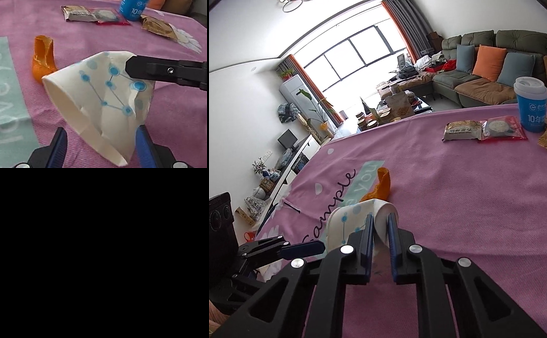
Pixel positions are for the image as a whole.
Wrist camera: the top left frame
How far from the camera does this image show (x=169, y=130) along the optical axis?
19.9 centimetres

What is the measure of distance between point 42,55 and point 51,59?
0.036 feet

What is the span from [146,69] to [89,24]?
0.199m

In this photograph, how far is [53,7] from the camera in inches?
12.55

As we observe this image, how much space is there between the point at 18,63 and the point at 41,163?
0.149 meters

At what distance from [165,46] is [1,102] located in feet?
0.977

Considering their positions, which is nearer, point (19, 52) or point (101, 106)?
point (101, 106)

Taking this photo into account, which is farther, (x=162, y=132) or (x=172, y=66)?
(x=162, y=132)

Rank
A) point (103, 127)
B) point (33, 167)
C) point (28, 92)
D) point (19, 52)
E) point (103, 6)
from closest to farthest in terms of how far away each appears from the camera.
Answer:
point (33, 167) → point (103, 127) → point (28, 92) → point (19, 52) → point (103, 6)

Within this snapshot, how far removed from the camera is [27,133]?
0.479ft

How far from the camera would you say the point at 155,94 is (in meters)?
0.236

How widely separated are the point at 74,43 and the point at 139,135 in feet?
0.599

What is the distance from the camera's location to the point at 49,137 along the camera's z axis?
15.1cm

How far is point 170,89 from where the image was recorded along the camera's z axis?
256 millimetres

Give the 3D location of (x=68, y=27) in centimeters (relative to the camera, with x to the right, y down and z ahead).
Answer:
(-5.5, -8.7, 28.7)

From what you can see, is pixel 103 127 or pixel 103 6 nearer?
pixel 103 127

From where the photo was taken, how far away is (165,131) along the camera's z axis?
197 mm

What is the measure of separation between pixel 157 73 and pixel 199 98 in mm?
161

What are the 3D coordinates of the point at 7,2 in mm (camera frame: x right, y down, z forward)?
(-165, -140, 282)

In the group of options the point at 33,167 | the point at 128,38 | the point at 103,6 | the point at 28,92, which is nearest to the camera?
the point at 33,167

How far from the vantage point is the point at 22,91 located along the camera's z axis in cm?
17.6

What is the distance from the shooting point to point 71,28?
11.34 inches

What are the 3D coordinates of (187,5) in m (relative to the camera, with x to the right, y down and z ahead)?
(0.584, -0.546, 1.174)
